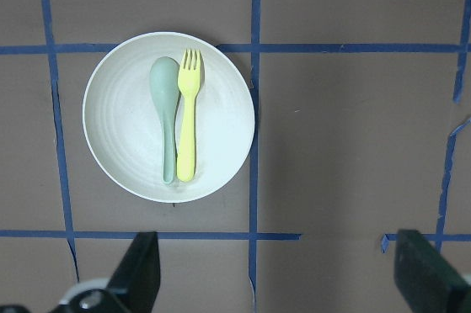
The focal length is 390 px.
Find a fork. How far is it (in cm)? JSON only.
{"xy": [186, 125], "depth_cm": 46.5}
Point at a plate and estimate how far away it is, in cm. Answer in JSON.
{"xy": [120, 125], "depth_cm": 47.6}
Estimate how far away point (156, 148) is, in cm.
48.5
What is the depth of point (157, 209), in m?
0.506
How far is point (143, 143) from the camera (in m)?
0.484
